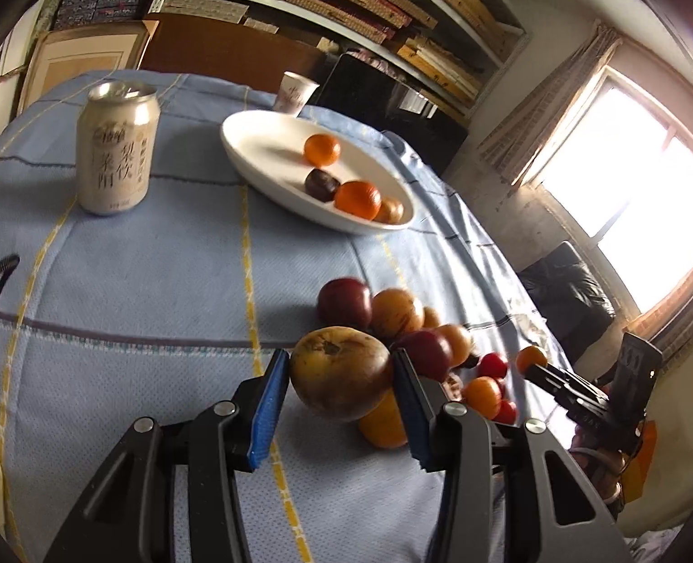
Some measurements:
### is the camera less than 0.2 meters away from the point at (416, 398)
Yes

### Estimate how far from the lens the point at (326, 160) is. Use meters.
0.335

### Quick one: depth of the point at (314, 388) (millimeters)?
104

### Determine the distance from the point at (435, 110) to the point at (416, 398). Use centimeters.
168.6

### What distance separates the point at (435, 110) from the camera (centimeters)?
132.9

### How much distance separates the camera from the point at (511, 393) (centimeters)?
25.8

